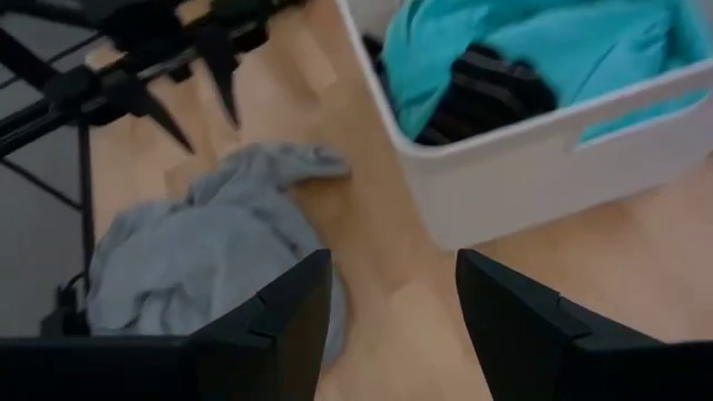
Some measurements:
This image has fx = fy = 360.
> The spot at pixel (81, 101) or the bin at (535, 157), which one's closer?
bin at (535, 157)
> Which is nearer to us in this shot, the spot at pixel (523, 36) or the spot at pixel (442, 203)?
spot at pixel (442, 203)
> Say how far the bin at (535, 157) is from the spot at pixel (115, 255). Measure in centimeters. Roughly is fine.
46
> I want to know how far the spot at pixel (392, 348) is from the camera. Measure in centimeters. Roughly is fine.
37
